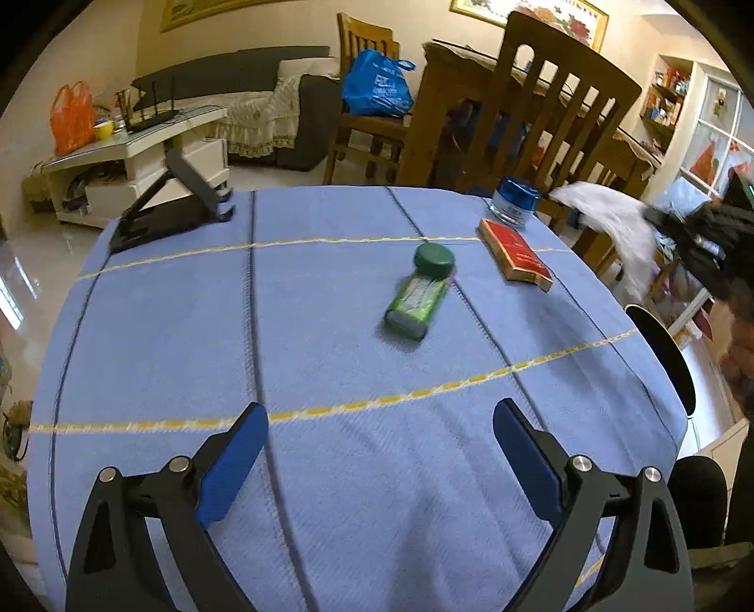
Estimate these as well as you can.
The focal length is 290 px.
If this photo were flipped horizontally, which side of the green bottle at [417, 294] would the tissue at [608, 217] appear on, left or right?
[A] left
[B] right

[A] left

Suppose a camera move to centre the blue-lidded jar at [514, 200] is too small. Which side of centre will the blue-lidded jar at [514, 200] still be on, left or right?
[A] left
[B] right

[B] right

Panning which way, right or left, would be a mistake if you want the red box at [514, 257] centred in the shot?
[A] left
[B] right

[A] left

